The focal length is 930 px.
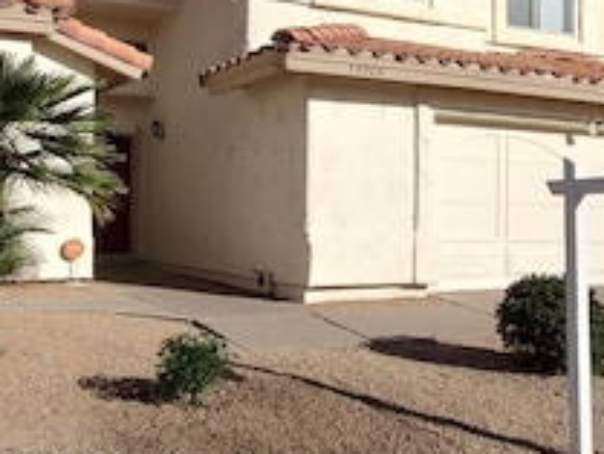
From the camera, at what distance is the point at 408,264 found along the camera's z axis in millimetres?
11689

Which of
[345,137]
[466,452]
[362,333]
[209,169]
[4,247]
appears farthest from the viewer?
[209,169]

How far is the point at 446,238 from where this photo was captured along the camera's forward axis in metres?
12.3

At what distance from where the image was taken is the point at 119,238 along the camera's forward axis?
1594 centimetres

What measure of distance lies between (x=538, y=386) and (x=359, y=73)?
4.91m

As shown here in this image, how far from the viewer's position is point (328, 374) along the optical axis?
288 inches

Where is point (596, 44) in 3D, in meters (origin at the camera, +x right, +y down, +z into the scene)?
(5.45, -3.38, 17.08)

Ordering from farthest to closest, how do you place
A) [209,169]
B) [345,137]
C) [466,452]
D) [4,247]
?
[209,169], [345,137], [4,247], [466,452]

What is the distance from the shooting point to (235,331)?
29.4 ft

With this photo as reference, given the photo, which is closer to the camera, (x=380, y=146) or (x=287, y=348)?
(x=287, y=348)

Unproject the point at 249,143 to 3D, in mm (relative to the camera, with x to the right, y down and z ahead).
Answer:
(-699, -1136, 12457)

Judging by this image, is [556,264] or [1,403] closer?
[1,403]

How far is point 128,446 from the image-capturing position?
5.82 m

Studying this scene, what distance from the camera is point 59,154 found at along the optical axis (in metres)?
7.25

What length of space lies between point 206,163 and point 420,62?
3.89 meters

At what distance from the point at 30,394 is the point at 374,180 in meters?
5.88

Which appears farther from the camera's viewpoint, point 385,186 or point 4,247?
point 385,186

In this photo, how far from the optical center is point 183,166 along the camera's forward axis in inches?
566

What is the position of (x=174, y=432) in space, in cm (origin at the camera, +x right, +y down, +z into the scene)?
(-81, 131, 603)

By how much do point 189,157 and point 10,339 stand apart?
22.0ft

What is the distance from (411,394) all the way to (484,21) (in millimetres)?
9708

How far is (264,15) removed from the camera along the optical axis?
13.1m

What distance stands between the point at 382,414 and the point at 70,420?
2082 millimetres
